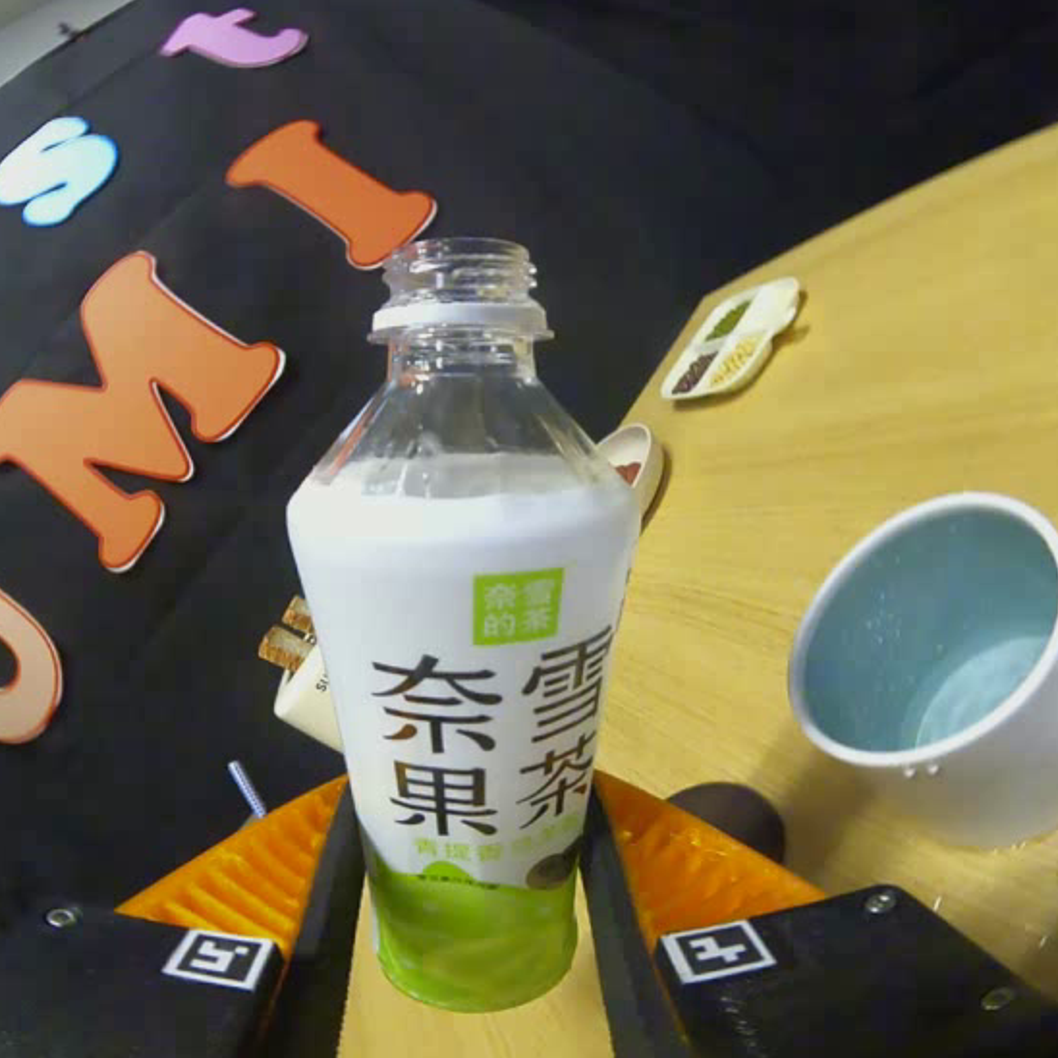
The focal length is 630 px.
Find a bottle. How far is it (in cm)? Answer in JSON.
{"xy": [470, 665], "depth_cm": 8.7}
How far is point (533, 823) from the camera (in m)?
0.101
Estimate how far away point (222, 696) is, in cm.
62.1
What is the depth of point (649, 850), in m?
0.102
